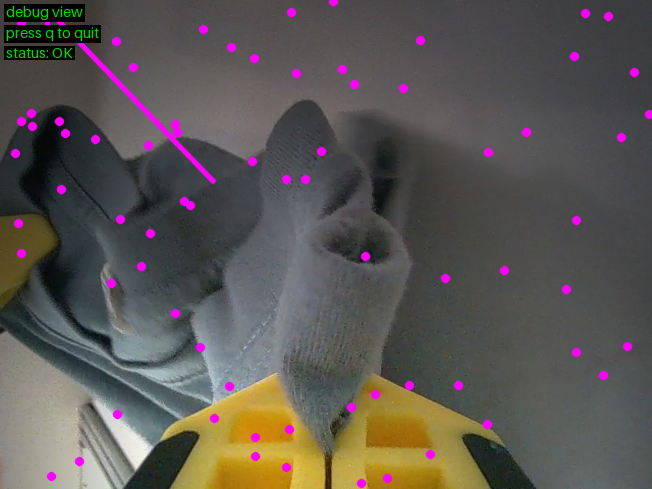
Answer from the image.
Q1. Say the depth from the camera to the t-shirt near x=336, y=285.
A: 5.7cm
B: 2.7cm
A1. A

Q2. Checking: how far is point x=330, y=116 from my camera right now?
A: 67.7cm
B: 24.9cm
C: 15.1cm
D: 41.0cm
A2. B

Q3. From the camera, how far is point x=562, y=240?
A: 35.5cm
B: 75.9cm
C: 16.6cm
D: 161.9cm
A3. C

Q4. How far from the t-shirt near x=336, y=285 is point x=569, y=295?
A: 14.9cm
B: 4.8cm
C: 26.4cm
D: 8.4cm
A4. A

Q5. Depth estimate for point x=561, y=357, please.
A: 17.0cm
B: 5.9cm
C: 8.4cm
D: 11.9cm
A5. A

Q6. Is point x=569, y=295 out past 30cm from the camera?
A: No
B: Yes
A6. A

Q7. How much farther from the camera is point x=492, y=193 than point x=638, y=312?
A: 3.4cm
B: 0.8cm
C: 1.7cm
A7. A

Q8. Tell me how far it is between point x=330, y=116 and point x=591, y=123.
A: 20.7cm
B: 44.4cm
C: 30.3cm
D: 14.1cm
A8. D

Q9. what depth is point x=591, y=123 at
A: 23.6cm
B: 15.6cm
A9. B

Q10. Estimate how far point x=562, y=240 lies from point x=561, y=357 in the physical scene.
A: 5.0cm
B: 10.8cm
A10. A

